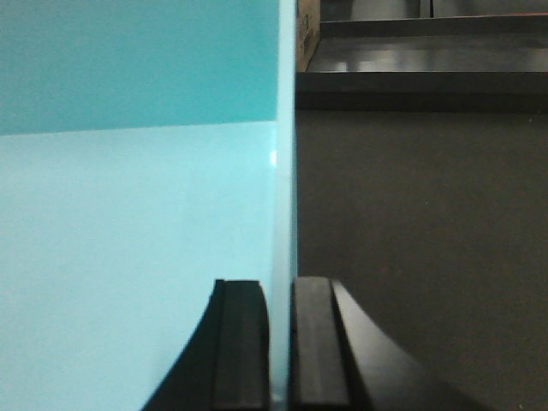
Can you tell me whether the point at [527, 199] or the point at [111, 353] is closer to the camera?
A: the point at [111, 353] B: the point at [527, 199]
A: the point at [111, 353]
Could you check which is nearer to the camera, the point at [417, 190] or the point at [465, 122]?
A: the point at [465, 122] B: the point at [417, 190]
B: the point at [417, 190]
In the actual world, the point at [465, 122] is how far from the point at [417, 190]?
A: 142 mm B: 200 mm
B: 200 mm
